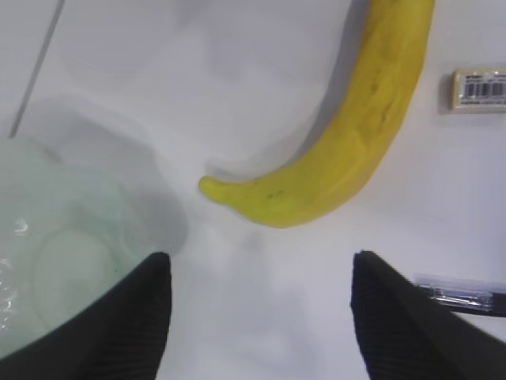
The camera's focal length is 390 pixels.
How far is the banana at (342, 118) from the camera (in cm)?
20.9
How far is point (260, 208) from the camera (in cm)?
22.7
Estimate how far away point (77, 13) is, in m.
0.303
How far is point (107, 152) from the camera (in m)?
0.297
